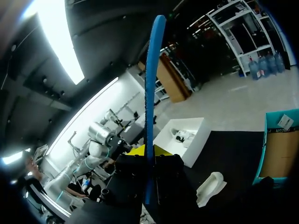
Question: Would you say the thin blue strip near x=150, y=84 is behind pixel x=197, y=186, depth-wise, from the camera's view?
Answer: no

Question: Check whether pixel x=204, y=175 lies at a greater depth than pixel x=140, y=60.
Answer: no

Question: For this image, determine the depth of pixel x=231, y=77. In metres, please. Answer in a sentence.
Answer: That's 2.04 m.

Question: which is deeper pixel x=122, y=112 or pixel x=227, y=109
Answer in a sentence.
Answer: I think pixel x=122, y=112.

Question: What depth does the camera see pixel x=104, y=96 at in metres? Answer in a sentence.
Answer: Pixel x=104, y=96 sits about 4.37 m away.

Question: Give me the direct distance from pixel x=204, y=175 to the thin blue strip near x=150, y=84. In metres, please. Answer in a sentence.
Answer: My estimate is 0.57 m.

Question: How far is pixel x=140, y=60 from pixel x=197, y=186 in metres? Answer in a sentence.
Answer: It's about 5.03 m.

